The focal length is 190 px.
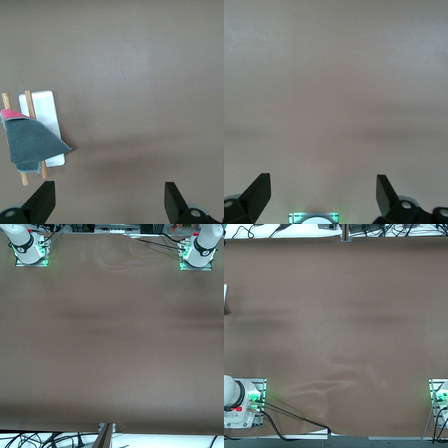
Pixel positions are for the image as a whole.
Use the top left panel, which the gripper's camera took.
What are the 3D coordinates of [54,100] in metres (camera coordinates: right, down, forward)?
(-0.179, -0.037, 0.591)

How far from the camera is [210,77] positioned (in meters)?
0.55

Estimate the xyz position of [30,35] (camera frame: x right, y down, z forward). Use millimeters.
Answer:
(-246, -231, 574)

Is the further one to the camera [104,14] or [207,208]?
[207,208]

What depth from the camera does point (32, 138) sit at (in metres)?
0.48

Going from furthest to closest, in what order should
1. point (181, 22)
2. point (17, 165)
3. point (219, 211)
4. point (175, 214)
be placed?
point (219, 211) → point (181, 22) → point (17, 165) → point (175, 214)

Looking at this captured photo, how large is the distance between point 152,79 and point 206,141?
0.26 metres

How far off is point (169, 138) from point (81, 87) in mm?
318

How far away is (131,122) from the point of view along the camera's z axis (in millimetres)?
583

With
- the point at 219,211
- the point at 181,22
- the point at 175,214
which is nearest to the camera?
the point at 175,214

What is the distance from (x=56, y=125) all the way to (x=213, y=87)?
503mm

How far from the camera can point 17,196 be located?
0.64 metres

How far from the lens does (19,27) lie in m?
0.57

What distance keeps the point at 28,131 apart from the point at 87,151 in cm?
19.8

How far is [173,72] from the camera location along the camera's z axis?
55.7 centimetres

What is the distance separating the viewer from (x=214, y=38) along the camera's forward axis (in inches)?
21.18

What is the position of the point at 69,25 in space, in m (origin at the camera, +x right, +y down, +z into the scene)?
(-0.127, -0.257, 0.563)

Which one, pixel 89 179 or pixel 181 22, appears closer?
pixel 181 22

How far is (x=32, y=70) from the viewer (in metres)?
0.58

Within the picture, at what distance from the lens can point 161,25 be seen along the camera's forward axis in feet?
1.79

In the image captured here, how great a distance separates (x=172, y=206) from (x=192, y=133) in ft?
1.64

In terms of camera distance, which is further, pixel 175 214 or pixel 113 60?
pixel 113 60

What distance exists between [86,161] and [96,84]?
0.25 meters
